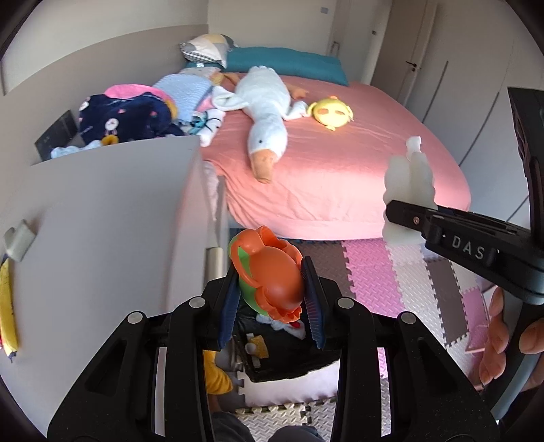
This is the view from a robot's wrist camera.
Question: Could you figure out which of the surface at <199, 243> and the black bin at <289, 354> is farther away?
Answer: black bin at <289, 354>

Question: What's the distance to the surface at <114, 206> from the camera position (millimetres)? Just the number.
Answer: 192

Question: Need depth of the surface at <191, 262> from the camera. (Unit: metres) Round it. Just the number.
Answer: 0.26

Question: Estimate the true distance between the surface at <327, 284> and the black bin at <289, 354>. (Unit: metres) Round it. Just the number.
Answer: 0.78

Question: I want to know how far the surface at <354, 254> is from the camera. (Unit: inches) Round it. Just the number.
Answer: 41

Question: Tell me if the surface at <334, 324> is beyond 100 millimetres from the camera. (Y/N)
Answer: N

